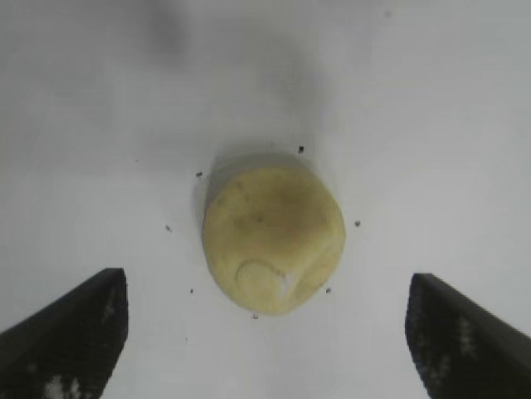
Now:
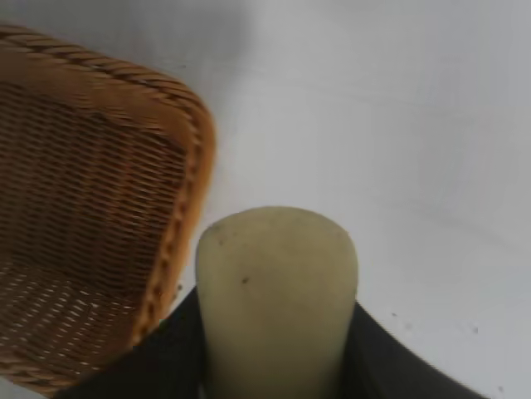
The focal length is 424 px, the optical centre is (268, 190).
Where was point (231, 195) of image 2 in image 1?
out of view
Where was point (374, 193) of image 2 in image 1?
out of view
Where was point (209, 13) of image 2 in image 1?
out of view
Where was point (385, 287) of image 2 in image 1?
[120, 113]
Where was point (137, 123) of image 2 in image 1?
out of view
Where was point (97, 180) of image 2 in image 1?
out of view
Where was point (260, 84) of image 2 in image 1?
out of view
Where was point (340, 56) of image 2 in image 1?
out of view
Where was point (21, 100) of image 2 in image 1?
out of view
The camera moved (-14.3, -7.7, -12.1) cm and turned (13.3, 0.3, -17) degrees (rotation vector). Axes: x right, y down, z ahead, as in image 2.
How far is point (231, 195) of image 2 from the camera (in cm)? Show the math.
Match in image 1: out of view, so can't triangulate
Depth ≈ 31.2 cm
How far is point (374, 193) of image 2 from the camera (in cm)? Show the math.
Match in image 1: out of view, so can't triangulate
Depth ≈ 30.8 cm
